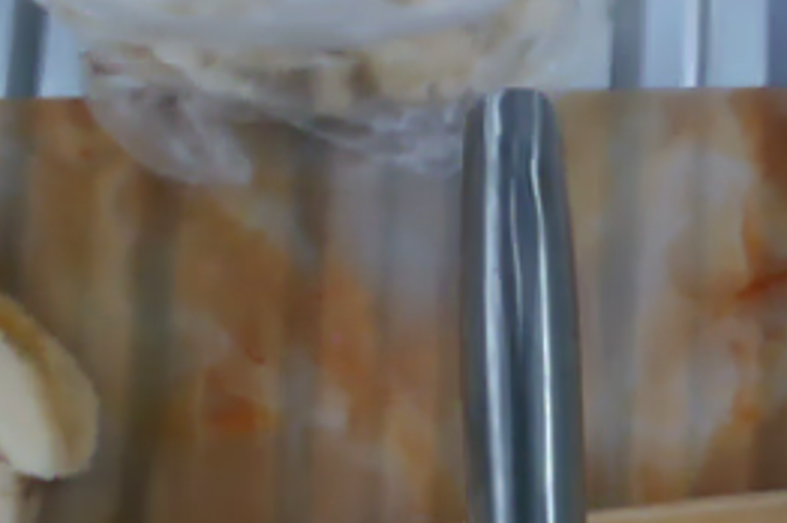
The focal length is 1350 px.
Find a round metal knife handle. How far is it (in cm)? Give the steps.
Pixel: (518, 244)
Endpoints: (467, 407), (581, 404)
Size in the image = sqrt((581 - 467)^2 + (407 - 404)^2) = 114 px
Actual size: about 1.3 cm
Depth = focal length * actual size / size in the image = 1350 * 1.3 / 114 = 15.4 cm
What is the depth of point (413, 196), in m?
0.353
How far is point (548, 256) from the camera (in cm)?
16.1
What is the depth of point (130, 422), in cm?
35.0
